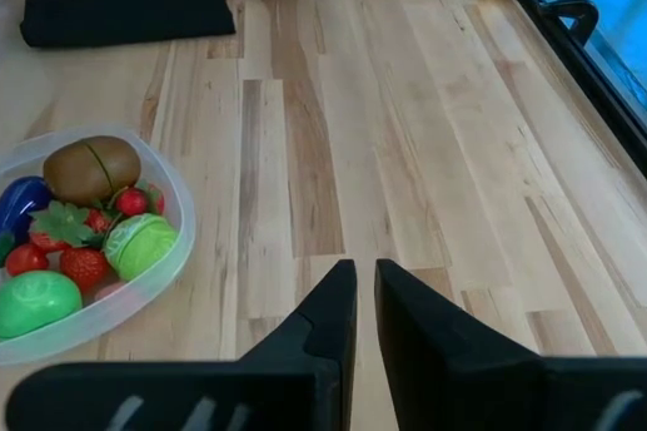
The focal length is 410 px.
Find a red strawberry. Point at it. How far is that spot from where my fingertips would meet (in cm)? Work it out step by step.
Where the fingertips would meet: at (371, 276), depth ~ 10.9 cm
Red strawberry: at (83, 262), depth ~ 27.7 cm
Forward = object depth - fingertip depth = 27.7 - 10.9 = 16.8 cm
Right of the fingertips ~ -18.3 cm
Down from the fingertips ~ 1.9 cm
Distance = sqrt(forward**2 + right**2 + down**2) = sqrt(16.8**2 + (-18.3)**2 + 1.9**2) = 24.9 cm
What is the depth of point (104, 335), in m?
0.284
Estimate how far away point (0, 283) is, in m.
0.296
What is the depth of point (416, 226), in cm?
35.9
